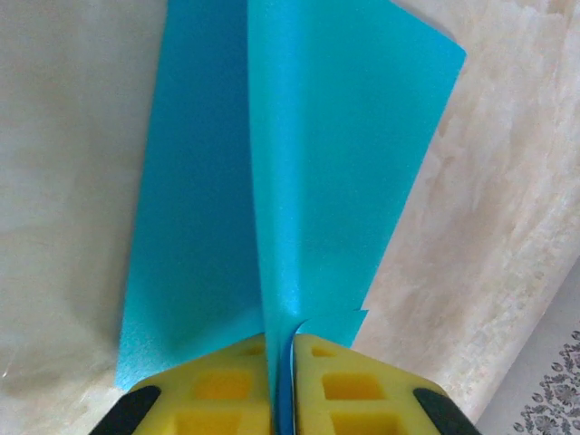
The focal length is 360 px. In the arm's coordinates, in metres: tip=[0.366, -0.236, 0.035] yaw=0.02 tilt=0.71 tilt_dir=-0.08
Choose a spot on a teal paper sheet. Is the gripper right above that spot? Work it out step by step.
Teal paper sheet: pixel (273, 198)
Spot straight below the gripper: (255, 320)
Error right in the image ≈ 0.009 m
Error up in the image ≈ 0.036 m
Image right, in the arm's axes = (cos(yaw), sin(yaw)) = (cos(0.02), sin(0.02)) = (1.000, 0.020)
Image up, in the arm's axes = (-sin(yaw), cos(yaw)) = (-0.020, 1.000)
Move = error right · image right + error up · image up = 0.009 · (1.000, 0.020) + 0.036 · (-0.020, 1.000) = (0.008, 0.036) m
Goal = tip + move = (0.366, -0.236) + (0.008, 0.036) = (0.374, -0.200) m
Distance to move = √(0.008² + 0.036²) = 0.037 m
Lined up (within 0.02 m)? 0.037 ≥ 0.02, so no
